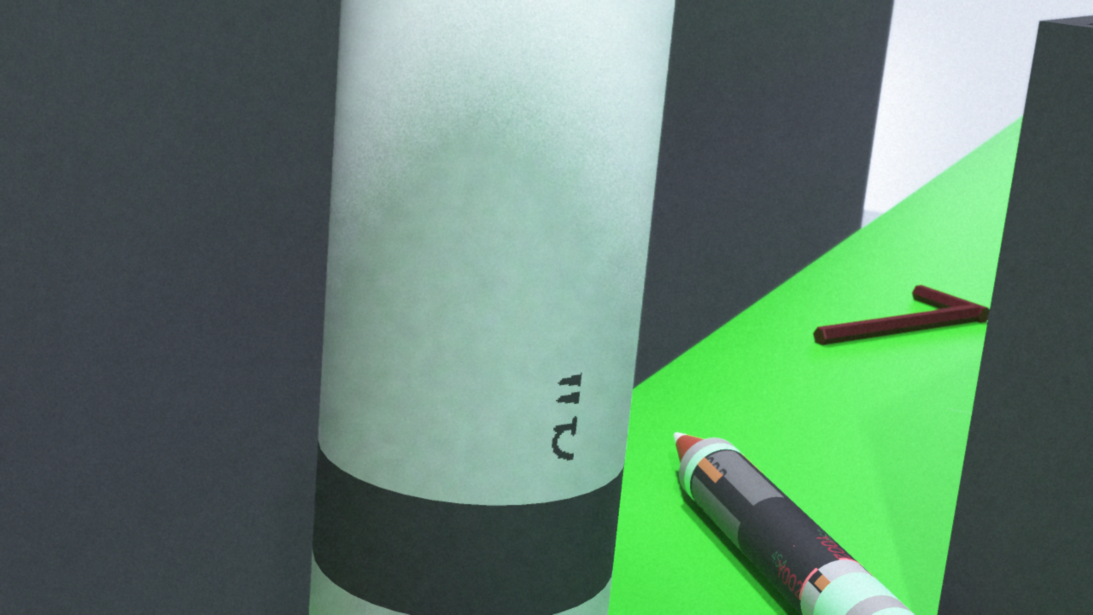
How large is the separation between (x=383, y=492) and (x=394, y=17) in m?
0.075

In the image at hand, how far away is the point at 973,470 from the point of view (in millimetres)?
284

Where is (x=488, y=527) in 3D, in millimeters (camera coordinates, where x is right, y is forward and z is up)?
(-9, 251, -35)

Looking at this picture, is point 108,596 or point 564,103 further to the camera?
point 108,596

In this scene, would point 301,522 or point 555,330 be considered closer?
point 555,330

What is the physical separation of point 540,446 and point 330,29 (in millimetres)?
291

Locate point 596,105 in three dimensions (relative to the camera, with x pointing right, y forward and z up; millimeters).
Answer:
(7, 237, 30)

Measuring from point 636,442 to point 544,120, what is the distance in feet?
0.577

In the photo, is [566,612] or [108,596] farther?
[108,596]

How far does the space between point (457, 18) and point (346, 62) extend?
0.025 meters

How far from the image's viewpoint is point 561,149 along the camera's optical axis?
237 mm

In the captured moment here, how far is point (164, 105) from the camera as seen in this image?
1.445ft

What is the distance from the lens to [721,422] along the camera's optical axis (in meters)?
0.418

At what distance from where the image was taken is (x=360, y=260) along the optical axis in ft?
0.814

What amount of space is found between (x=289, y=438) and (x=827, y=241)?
732mm

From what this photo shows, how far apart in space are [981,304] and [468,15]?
374mm

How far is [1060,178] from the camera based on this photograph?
26.6 centimetres

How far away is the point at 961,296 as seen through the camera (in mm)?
570

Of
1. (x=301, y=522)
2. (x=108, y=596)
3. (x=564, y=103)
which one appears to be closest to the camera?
(x=564, y=103)

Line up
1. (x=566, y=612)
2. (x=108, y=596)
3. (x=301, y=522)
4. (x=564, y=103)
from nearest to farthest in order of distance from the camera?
(x=564, y=103) < (x=566, y=612) < (x=108, y=596) < (x=301, y=522)

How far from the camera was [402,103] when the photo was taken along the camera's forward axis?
237 mm

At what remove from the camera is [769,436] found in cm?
41.0

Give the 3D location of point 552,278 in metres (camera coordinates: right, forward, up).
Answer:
(0.001, 0.242, 0.004)
